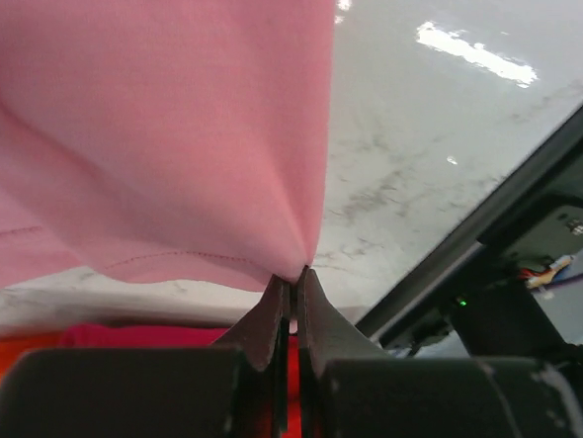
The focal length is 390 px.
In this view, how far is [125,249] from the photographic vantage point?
168 millimetres

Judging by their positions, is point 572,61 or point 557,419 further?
point 572,61

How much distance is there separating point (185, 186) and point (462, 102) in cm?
11.7

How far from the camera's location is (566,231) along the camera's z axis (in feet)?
0.85

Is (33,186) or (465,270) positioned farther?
(465,270)

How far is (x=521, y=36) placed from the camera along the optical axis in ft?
0.46

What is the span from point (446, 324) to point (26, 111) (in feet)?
1.13

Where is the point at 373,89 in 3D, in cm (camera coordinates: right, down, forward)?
(3.0, -4.8, 14.3)

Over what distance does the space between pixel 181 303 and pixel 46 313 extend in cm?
6.7

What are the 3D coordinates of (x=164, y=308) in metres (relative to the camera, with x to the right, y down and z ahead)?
(-0.073, 0.052, 0.223)

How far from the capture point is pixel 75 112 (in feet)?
0.40

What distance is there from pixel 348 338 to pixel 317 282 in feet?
0.15

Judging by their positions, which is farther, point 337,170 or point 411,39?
point 337,170

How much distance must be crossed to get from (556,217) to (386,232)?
0.11m

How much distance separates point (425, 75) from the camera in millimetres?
144

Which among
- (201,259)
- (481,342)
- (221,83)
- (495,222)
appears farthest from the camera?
(481,342)

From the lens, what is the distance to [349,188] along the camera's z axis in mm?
183

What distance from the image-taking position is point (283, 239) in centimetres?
15.1

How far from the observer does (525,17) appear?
13.6 cm

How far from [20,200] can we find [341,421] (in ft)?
0.51

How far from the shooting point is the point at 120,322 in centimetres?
22.3

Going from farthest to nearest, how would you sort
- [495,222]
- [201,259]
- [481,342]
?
[481,342], [495,222], [201,259]

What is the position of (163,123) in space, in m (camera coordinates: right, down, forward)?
(-0.041, -0.031, 0.125)
